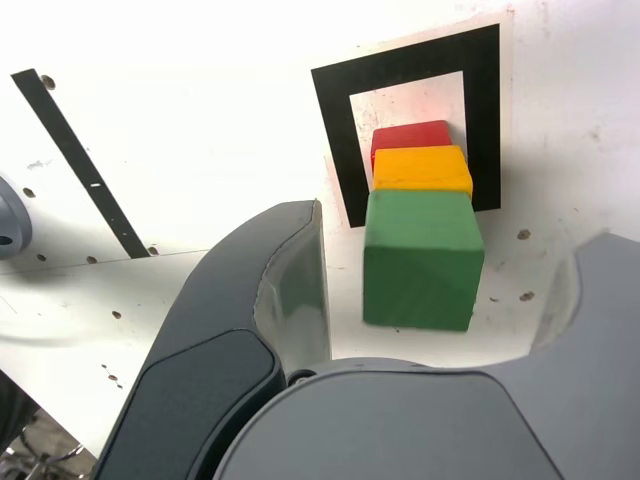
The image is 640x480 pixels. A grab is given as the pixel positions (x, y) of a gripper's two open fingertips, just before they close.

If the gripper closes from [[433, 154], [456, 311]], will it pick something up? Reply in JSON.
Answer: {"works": true}

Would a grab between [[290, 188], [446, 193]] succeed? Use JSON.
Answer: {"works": false, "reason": "finger_hits_object"}

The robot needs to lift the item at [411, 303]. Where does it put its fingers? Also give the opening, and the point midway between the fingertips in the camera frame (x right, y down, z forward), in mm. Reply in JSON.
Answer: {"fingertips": [[339, 240], [496, 245]], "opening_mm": 64, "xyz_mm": [41, 1, 163]}

